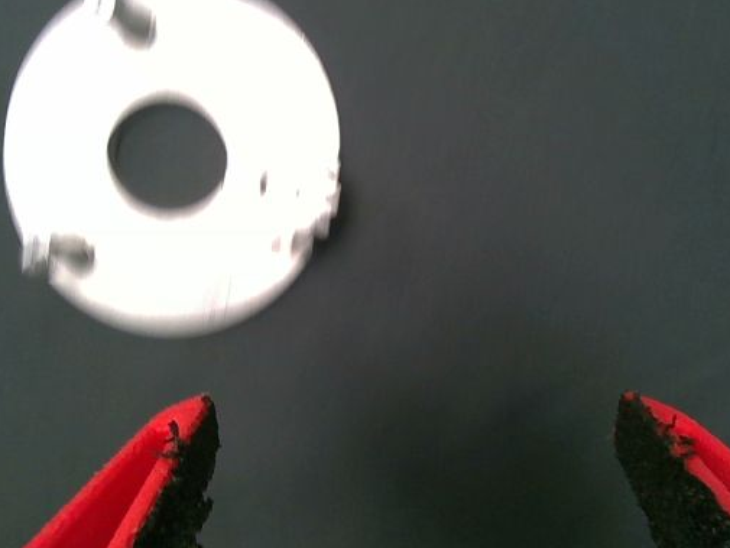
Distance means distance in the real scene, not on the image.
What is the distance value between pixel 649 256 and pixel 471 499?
0.434 feet

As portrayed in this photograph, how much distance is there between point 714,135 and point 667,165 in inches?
0.93

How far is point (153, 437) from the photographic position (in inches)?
3.15

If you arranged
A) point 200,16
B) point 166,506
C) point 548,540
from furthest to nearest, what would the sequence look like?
point 548,540
point 200,16
point 166,506

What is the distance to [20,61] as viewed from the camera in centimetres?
23.4

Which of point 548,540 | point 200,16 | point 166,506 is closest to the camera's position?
point 166,506

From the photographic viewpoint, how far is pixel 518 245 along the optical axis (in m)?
0.238

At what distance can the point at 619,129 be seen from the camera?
0.234 m

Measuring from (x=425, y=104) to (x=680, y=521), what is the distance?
0.625 ft

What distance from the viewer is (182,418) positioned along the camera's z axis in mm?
85

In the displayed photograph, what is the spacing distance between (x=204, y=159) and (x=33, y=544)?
7.71 inches

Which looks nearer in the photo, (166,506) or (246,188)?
(166,506)

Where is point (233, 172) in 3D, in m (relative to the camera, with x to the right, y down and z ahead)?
(-0.054, -0.042, 0.230)

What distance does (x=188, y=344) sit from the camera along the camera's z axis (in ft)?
0.797

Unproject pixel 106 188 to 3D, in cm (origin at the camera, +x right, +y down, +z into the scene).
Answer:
(-10.7, -3.5, 23.1)

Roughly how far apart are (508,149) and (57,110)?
18.8cm

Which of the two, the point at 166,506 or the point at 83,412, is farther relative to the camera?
the point at 83,412

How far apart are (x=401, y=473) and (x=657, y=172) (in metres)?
0.171

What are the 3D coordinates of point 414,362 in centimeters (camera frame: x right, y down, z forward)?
(2.1, 3.9, 24.3)

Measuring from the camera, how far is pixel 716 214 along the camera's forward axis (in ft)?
0.777

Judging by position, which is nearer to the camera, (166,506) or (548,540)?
(166,506)

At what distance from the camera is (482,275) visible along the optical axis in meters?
0.240

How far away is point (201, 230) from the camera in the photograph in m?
0.233
